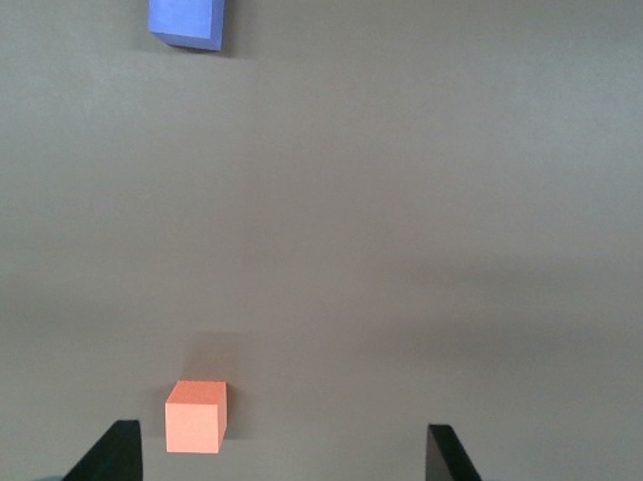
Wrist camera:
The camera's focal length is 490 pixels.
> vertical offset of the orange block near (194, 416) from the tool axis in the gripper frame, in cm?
Down 17.0 centimetres.
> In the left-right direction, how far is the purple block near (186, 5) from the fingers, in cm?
Left 11.3 centimetres.
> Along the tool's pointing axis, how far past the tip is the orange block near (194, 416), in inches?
14.9 inches.
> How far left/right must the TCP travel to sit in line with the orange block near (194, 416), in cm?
Left 13.0 centimetres.
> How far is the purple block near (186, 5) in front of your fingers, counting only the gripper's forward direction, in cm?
32.6 centimetres.
